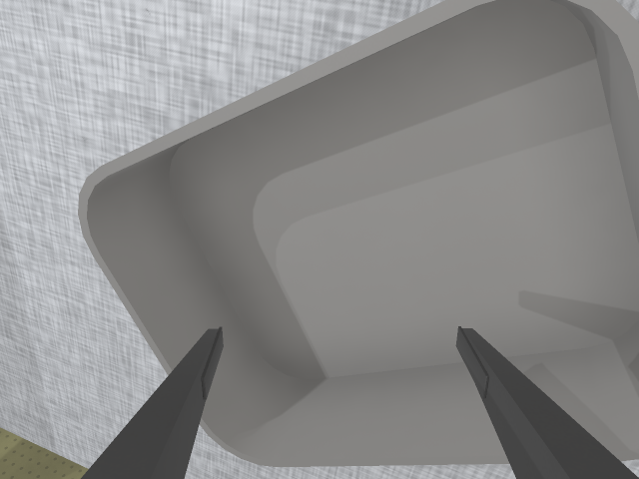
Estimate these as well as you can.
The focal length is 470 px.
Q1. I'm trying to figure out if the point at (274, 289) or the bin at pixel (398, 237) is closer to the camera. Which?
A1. The bin at pixel (398, 237).

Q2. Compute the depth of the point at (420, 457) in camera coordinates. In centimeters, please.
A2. About 22.8 cm.

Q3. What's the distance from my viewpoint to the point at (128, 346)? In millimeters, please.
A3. About 386 mm.

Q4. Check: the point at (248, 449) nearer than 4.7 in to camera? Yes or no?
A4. No.

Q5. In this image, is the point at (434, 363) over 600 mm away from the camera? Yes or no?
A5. No.

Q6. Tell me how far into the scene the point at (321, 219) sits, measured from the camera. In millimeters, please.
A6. About 268 mm.

